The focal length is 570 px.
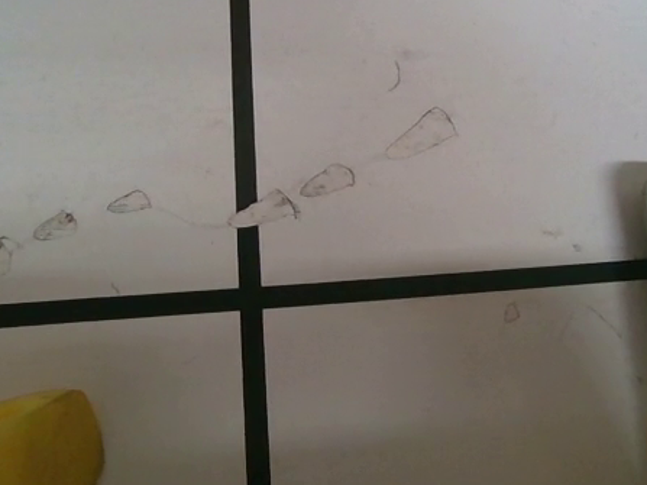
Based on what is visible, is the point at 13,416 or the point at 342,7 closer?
the point at 13,416

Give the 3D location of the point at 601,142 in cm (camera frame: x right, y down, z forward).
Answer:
(5.7, -2.1, 11.3)

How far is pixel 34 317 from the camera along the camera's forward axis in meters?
0.10

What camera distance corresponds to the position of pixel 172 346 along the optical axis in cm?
10.1

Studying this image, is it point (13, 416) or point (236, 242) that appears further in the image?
point (236, 242)

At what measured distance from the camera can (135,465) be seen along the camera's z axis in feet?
0.32

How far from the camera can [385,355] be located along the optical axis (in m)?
0.10

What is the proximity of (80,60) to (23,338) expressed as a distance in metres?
0.05

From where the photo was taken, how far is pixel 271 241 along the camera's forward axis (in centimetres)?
10.5

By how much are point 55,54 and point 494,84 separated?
8.5cm

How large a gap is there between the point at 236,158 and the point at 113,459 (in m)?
0.06

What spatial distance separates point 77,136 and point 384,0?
0.07 metres

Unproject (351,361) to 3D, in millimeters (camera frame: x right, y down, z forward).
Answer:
(5, 21, 103)

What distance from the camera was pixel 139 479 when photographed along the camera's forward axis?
9.7cm

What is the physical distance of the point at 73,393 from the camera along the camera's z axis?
0.311ft

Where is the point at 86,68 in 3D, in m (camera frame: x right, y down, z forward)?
(-0.044, -0.033, 0.108)

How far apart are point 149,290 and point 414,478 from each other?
2.21 inches

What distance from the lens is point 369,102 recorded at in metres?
0.11

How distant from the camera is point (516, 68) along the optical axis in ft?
0.38

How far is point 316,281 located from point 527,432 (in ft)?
0.15
